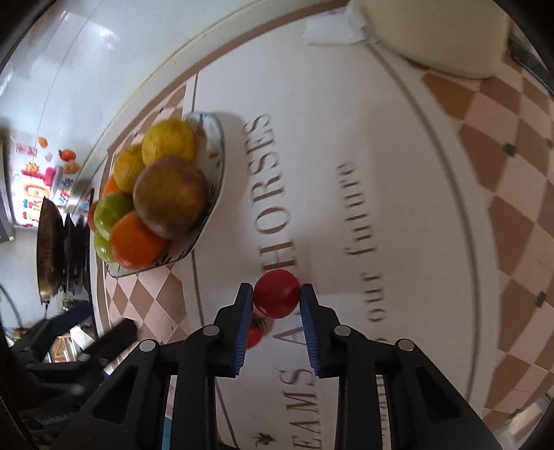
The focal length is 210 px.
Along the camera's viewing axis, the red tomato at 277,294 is 11.8 centimetres out.
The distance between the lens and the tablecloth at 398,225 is 12.0 centimetres.
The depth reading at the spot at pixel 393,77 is 12.5 centimetres.
